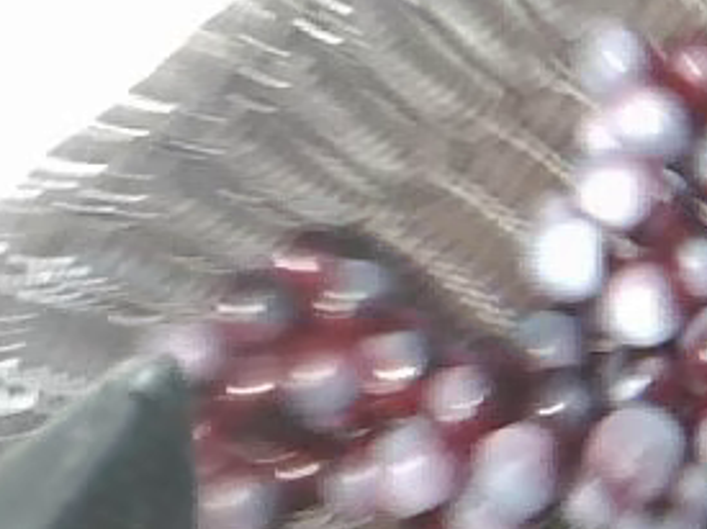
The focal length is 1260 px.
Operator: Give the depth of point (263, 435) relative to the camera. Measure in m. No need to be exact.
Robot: ~0.27 m.
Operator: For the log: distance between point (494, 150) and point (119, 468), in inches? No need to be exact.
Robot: ~7 in.
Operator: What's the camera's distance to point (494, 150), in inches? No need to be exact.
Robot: ~11 in.
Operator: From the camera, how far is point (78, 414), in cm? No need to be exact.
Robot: ~11 cm.
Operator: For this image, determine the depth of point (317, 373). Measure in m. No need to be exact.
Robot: ~0.27 m.
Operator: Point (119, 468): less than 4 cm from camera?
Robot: Nope.
